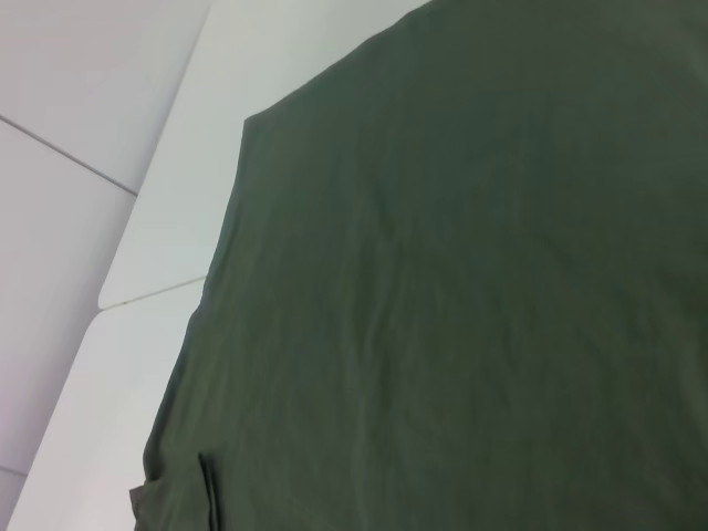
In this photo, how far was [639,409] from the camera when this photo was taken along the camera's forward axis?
0.306 metres

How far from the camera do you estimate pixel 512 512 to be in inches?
12.91

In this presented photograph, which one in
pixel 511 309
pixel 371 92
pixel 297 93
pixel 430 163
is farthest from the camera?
pixel 297 93

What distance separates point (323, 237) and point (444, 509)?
10.18 inches

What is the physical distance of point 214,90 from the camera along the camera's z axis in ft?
2.919

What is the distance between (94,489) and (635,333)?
21.08 inches

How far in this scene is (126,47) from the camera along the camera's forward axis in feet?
3.109

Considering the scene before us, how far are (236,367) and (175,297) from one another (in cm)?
18.7

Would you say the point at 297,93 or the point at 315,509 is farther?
the point at 297,93

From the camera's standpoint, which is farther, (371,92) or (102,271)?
(102,271)

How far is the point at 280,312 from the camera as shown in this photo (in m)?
0.547

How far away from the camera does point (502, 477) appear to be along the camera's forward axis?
1.114 ft

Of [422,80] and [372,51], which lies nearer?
[422,80]

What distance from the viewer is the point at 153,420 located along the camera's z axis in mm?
625

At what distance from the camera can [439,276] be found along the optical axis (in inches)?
17.11

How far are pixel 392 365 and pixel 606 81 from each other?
21.8 cm

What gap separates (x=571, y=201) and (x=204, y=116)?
24.05 inches

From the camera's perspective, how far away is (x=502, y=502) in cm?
33.3

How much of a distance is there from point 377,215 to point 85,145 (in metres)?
0.568

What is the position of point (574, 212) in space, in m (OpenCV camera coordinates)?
(0.121, -0.031, 0.380)

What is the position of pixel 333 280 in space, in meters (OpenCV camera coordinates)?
(-0.021, 0.010, 0.514)

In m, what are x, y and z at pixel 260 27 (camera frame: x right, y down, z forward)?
(-0.128, -0.307, 0.862)

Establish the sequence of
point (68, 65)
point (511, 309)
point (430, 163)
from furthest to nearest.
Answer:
point (68, 65) > point (430, 163) > point (511, 309)
